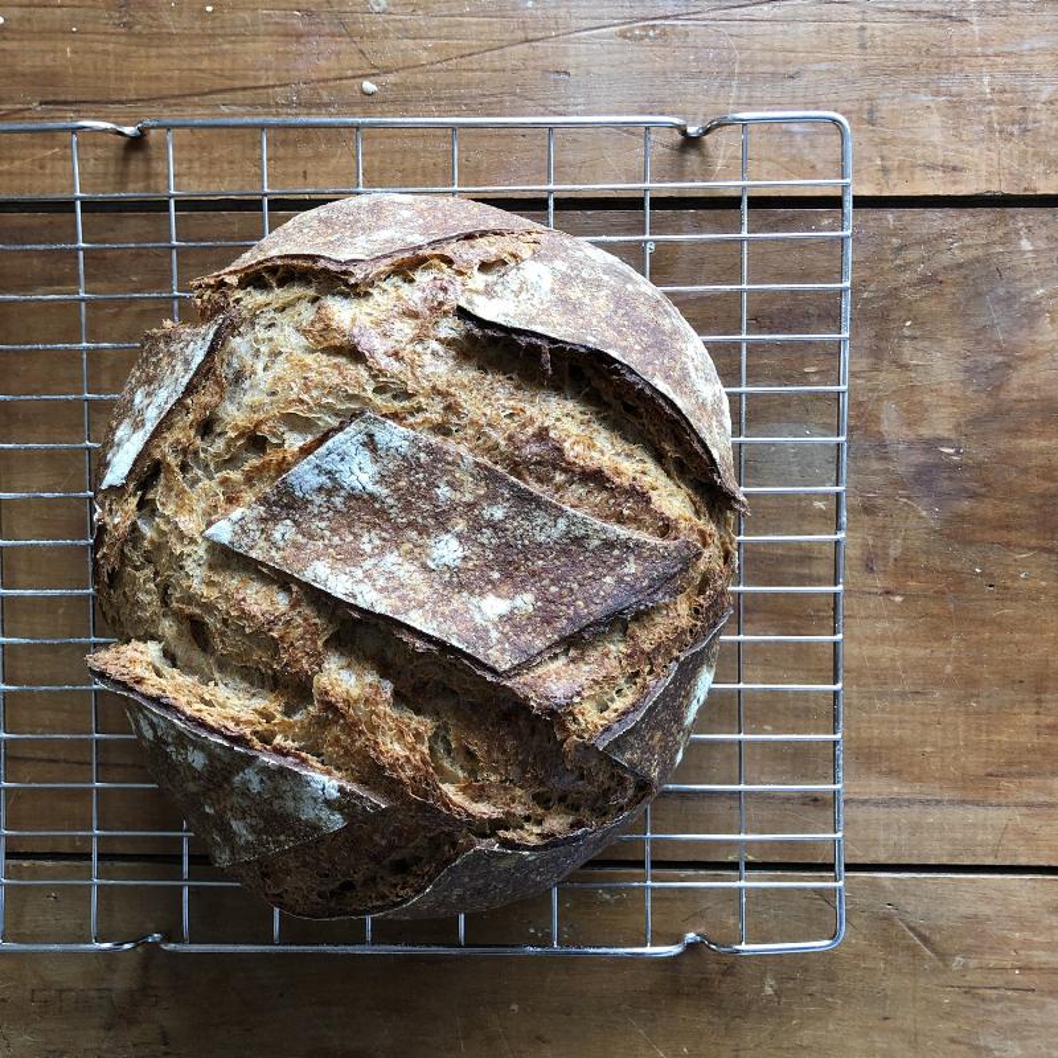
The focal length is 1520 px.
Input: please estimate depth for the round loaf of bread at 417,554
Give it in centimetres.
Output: ~46.8 centimetres
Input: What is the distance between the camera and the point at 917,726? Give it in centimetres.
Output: ~59.5 centimetres
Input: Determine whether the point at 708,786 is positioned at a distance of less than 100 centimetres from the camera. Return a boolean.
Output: true
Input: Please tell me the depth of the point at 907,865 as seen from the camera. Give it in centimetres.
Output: ~59.7 centimetres
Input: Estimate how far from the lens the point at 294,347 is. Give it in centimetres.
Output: ~47.7 centimetres
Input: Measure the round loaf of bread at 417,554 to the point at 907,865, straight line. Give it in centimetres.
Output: ~25.6 centimetres
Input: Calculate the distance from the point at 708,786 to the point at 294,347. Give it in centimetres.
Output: ~23.9 centimetres
